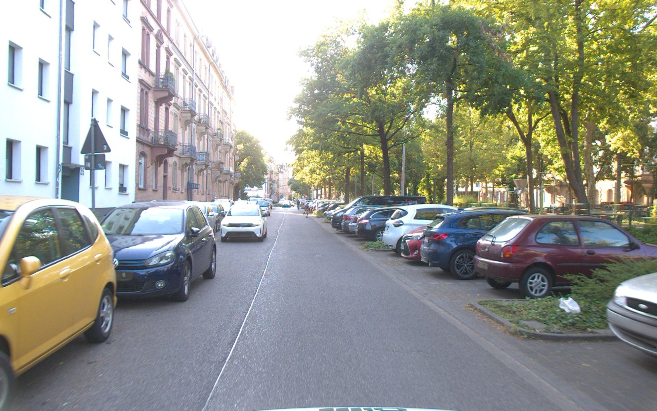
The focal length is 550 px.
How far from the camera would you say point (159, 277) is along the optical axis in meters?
7.84

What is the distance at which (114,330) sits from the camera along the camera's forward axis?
6.33 m

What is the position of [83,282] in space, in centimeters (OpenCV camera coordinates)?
(-237, 73, 522)

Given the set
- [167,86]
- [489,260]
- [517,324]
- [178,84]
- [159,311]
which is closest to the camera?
[517,324]

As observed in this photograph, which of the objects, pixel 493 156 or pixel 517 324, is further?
pixel 493 156

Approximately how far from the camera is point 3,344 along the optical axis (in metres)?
3.85

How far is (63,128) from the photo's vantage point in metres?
21.8

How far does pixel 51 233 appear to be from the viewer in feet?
19.0

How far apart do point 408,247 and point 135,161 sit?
2240 centimetres

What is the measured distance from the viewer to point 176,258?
8.21 m

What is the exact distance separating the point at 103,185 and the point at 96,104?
12.2 feet

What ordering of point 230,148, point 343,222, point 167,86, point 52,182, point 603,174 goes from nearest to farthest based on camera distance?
point 52,182, point 343,222, point 167,86, point 603,174, point 230,148

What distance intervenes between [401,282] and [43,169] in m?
15.5

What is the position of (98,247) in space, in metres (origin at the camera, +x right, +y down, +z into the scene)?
(-2.53, 0.46, 5.95)

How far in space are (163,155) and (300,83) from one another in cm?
1092

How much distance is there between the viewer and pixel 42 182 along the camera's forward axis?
20.6m

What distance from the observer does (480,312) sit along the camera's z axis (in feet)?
26.6

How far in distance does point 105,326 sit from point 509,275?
632cm

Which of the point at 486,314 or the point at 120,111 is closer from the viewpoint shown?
the point at 486,314

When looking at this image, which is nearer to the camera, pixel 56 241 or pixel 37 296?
pixel 37 296

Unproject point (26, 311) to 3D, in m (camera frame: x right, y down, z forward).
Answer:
(-2.27, 0.77, 4.08)

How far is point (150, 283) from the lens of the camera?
305 inches

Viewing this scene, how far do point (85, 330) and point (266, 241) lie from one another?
1709 centimetres
